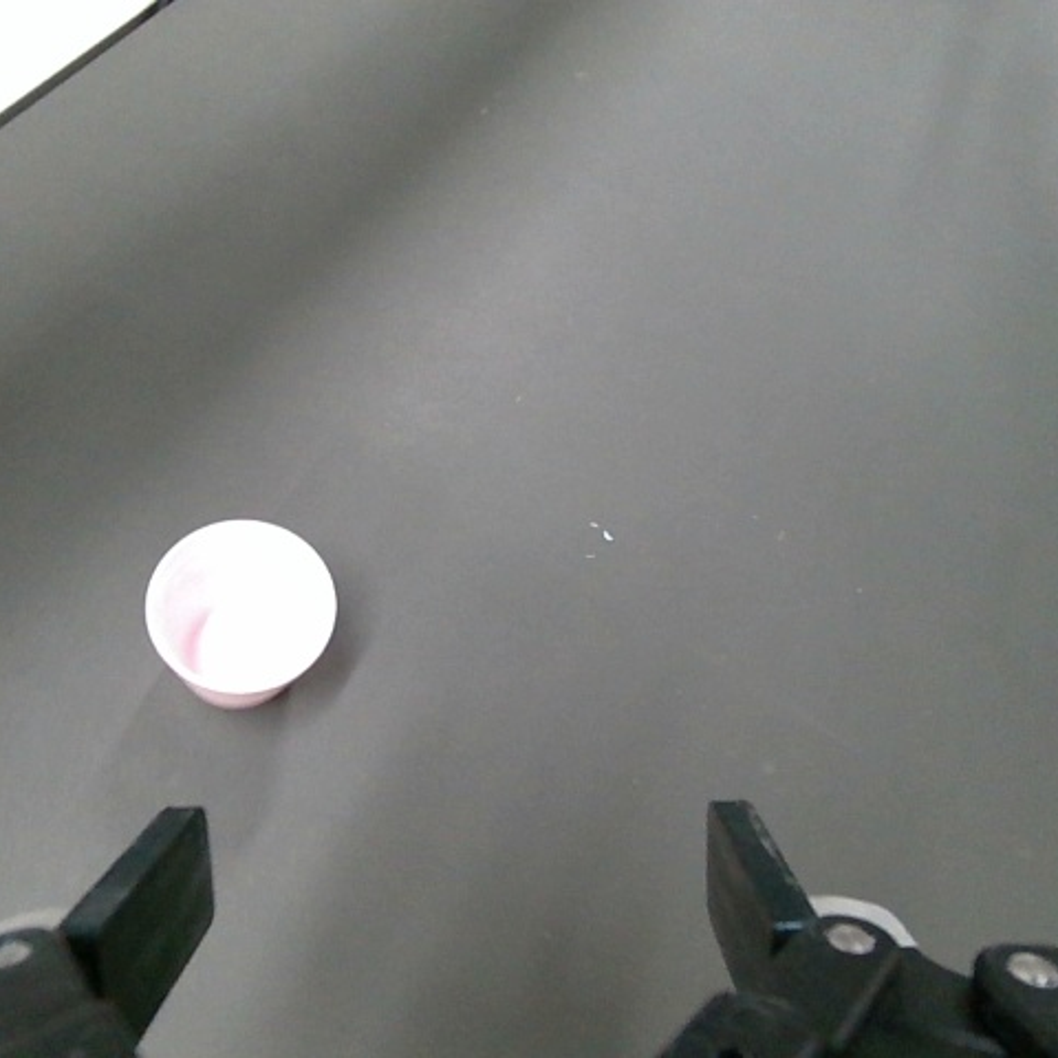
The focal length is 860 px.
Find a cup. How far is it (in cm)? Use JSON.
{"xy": [267, 589], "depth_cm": 39.5}
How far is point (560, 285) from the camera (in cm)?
59.0
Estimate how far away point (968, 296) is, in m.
0.730
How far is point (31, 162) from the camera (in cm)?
50.0
